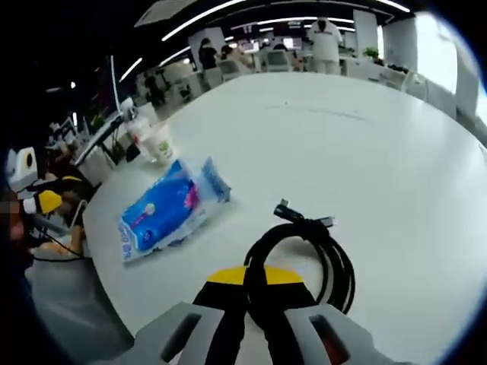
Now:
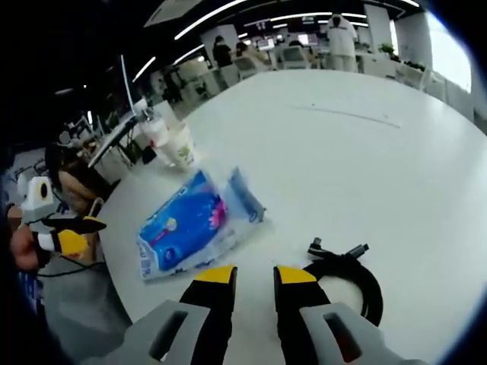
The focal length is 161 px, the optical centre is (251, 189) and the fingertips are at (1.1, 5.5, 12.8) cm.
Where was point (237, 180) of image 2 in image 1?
[209, 168]
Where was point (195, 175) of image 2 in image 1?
[173, 164]
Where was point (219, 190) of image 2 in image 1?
[193, 176]
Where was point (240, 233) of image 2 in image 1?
[210, 212]
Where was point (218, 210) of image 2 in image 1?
[191, 193]
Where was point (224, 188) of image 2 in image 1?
[197, 175]
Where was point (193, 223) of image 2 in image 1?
[169, 207]
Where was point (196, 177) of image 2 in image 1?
[173, 165]
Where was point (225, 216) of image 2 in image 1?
[197, 198]
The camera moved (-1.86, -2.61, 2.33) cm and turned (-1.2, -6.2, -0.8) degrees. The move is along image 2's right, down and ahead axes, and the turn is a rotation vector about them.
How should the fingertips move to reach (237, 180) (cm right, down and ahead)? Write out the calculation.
Match in image 1: (209, 168)
Lens distortion: too large to triangulate
Depth ≈ 22.0 cm
Right of the camera = (x - centre x) · depth / focal length = (237 - 251) · 22.0 / 161 = -1.9 cm
Down from the camera = (y - centre y) · depth / focal length = (180 - 189) · 22.0 / 161 = -1.2 cm
From the fingertips = (right, down, depth) - fingertips = (-1.9, -1.2, 22.0) - (1.1, 5.5, 12.8) = (-3.0, -6.7, 9.2) cm
If I closed now, would that point be between the fingertips? no
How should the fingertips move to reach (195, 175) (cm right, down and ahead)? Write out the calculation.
Match in image 1: (173, 164)
Lens distortion: too large to triangulate
Depth ≈ 21.0 cm
Right of the camera ≈ -7.5 cm
Down from the camera ≈ -2.0 cm
From the fingertips = (right, down, depth) - fingertips = (-7.5, -2.0, 21.0) - (1.1, 5.5, 12.8) = (-8.6, -7.5, 8.2) cm
If I closed now, would that point be between the fingertips? no
